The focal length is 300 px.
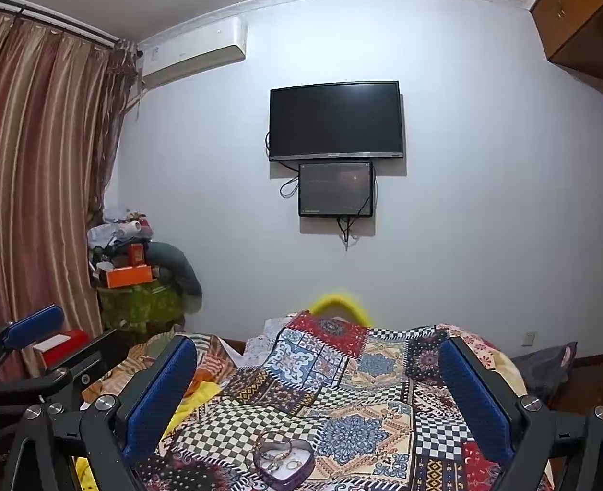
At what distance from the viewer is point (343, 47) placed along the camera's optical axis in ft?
4.837

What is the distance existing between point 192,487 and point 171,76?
7.622 feet

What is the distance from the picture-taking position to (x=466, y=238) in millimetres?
1415

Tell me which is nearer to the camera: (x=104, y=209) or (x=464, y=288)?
(x=464, y=288)

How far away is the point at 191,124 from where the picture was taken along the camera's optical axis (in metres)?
1.789

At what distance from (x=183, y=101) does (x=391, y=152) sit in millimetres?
1439

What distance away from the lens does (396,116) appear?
4.568 ft

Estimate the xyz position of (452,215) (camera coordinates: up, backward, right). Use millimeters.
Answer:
(163, -1425, 798)

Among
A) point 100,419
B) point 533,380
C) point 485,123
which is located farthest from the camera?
point 485,123

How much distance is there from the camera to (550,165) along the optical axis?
1.214m

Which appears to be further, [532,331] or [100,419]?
[532,331]

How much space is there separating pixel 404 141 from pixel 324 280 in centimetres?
87.9

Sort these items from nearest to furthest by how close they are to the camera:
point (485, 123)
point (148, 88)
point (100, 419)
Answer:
point (100, 419) < point (485, 123) < point (148, 88)

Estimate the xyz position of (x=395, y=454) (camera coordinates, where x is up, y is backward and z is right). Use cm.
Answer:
(-32.0, -35.7, 14.1)

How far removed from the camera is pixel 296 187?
164.2 centimetres

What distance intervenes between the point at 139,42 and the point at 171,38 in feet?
1.205

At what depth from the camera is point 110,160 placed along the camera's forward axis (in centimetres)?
189.0

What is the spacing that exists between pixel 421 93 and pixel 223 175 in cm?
126.3

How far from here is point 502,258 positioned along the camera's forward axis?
1364mm

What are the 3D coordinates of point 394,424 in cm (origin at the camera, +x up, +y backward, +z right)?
(-32.4, -44.8, 16.6)

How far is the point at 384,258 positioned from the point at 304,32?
1481mm

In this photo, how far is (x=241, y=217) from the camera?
5.732ft

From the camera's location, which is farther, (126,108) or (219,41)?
(126,108)
